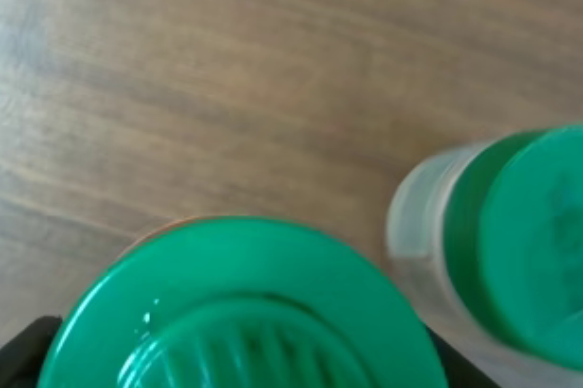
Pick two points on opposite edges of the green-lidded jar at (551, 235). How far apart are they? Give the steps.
True size ≈ 6.1 cm
Endpoints: (551, 129), (551, 362)
Size in the image = 362 - 129 = 233 px
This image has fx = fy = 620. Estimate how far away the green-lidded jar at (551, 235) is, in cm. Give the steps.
Distance from the camera = focal length × true size / size in the image = 620 × 6.1 / 233 = 16.2 cm
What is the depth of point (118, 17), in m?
0.251
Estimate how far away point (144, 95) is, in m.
0.247
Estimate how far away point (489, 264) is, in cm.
16.0
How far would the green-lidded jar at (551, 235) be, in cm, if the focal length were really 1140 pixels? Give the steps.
Distance from the camera = focal length × true size / size in the image = 1140 × 6.1 / 233 = 29.8 cm
